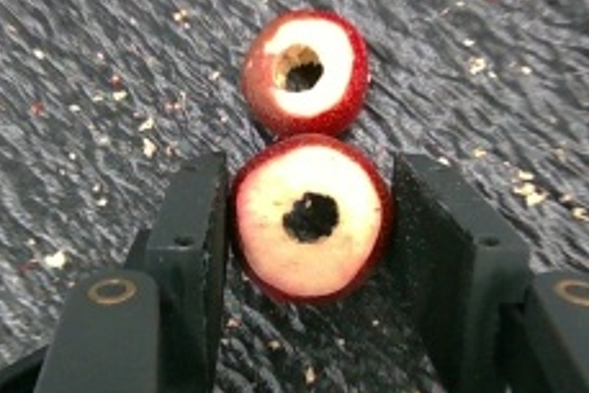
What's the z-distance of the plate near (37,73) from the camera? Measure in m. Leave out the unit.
0.141
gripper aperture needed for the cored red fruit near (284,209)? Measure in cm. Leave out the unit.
2.6
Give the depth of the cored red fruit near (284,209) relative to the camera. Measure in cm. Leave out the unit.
9.3
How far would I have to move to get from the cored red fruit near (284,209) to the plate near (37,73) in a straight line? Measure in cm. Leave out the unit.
8.2
